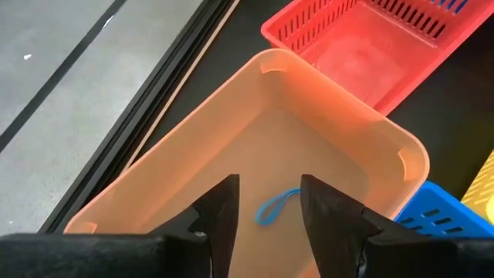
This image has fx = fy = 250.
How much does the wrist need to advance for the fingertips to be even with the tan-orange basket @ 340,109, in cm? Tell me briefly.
The tan-orange basket @ 340,109 is 7.0 centimetres ahead.
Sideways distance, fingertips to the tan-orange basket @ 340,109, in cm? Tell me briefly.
5.1 centimetres right, approximately.
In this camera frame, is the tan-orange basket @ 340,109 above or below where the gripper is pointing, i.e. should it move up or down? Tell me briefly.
Go up to aim at the tan-orange basket @ 340,109.
